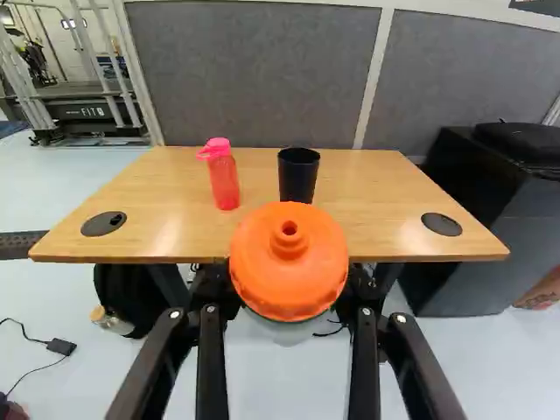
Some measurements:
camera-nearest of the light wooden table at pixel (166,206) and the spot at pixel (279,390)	the light wooden table at pixel (166,206)
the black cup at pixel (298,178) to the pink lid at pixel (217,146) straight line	20 cm
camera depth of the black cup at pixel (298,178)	42 cm
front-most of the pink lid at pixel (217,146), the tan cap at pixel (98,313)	the pink lid
